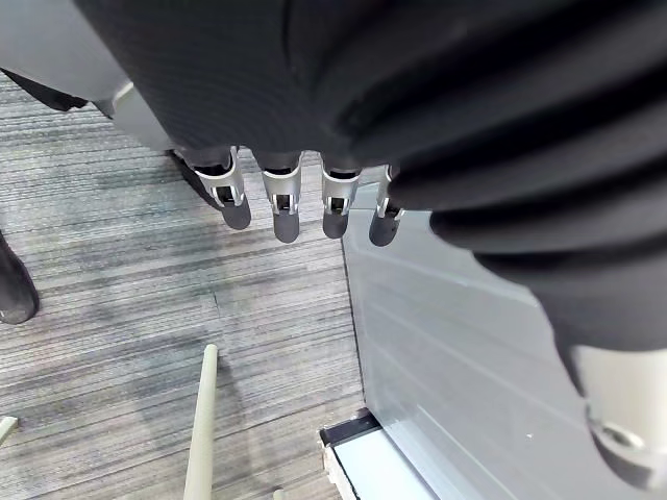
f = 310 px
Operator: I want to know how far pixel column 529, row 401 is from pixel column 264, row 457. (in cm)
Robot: Approx. 60.7 centimeters.
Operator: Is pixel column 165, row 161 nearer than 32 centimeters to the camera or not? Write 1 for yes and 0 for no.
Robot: 0
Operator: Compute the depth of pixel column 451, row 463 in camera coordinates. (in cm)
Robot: Approx. 46.8 centimeters.
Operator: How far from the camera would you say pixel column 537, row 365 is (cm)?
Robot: Approx. 31.1 centimeters.
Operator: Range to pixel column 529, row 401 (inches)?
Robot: Approx. 12.9 inches.
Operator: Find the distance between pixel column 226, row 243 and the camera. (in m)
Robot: Approx. 0.560 meters.
